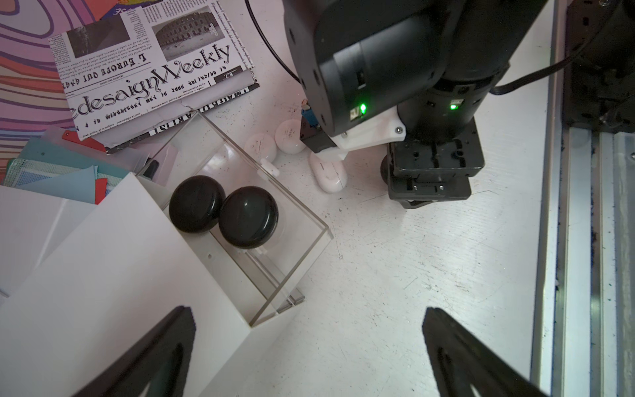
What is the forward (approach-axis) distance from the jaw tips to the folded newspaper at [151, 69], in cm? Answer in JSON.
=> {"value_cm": 30.8}
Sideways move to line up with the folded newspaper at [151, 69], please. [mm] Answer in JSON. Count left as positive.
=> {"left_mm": 246}
